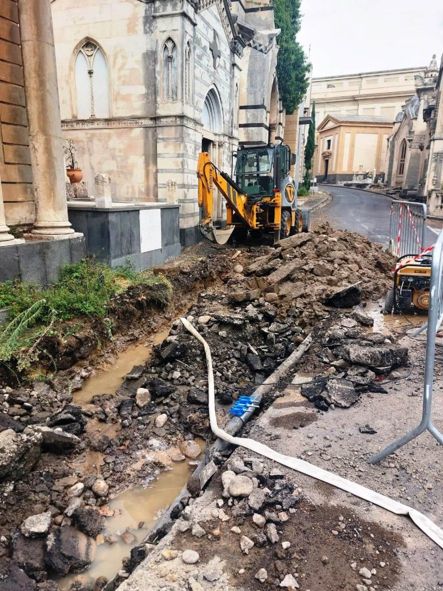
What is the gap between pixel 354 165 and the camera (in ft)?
164

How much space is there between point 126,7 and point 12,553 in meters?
13.1

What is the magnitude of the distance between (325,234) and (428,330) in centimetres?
915

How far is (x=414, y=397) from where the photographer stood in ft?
14.2

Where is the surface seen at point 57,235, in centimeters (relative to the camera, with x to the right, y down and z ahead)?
(-294, -108, 730)

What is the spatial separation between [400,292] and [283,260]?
367 cm

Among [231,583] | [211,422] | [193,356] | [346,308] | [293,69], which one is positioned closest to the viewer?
[231,583]

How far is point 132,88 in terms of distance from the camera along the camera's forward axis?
11.9 meters

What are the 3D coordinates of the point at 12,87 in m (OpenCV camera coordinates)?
(-3.52, -3.51, 6.88)

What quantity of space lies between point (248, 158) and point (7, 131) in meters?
7.23

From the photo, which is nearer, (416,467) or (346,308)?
(416,467)

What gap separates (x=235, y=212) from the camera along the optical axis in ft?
40.4

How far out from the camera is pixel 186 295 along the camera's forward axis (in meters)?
9.26

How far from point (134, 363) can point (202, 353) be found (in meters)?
1.13

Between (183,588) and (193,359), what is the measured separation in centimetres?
376

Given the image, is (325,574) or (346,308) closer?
(325,574)

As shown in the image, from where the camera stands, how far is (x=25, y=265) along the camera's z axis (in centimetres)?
668

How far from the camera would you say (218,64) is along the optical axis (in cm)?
1421

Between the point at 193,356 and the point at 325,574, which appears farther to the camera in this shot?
the point at 193,356

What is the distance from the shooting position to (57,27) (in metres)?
12.2

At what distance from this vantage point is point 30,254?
6750 millimetres

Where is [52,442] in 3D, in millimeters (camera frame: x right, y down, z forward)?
(-1657, 1447, 4000)

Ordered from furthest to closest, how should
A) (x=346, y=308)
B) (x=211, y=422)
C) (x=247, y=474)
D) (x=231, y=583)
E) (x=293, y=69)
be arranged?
(x=293, y=69) > (x=346, y=308) > (x=211, y=422) > (x=247, y=474) > (x=231, y=583)
